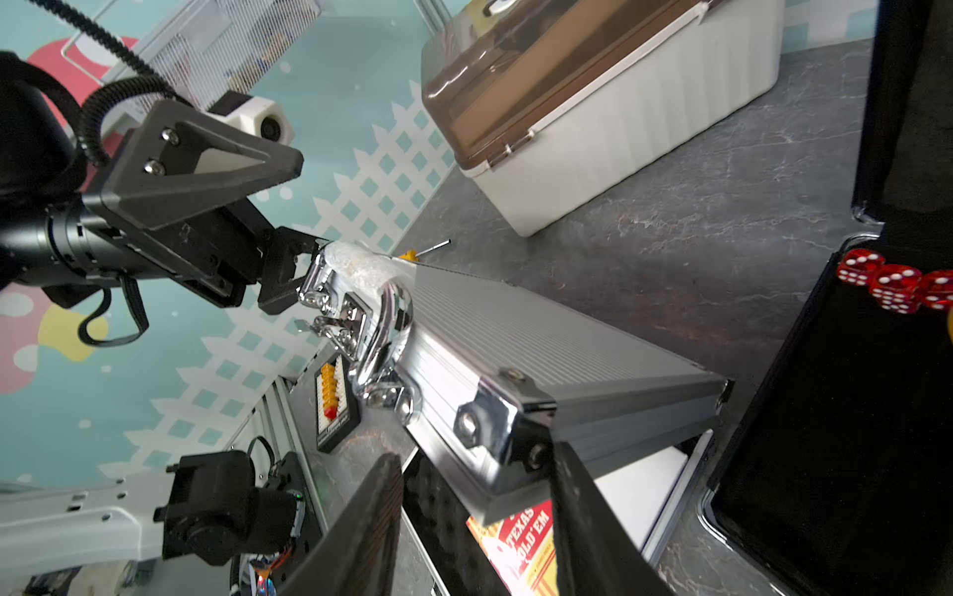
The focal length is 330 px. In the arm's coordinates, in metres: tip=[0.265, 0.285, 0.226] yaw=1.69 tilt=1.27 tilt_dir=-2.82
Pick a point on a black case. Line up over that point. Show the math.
Black case: at (829, 497)
Going straight down, the gripper lands at: (471, 479)
Gap right in the image ~ 0.106 m
Gap up in the image ~ 0.020 m, ignoring height (the point only appears below the landing spot because of the viewpoint)
Image right, in the arm's axes = (cos(yaw), sin(yaw)) = (cos(1.69), sin(1.69)) = (-0.119, 0.993)
Image up, in the arm's axes = (-sin(yaw), cos(yaw)) = (-0.993, -0.119)
Move = gap right * image right + gap up * image up = 0.106 * (-0.119, 0.993) + 0.020 * (-0.993, -0.119) = (-0.032, 0.103) m
Goal = tip + move = (0.265, 0.285) + (-0.032, 0.103) = (0.233, 0.388) m
Distance to move = sqrt((-0.032)**2 + 0.103**2) = 0.108 m
Lined up before moving (within 0.02 m)? 0.108 >= 0.02, so no
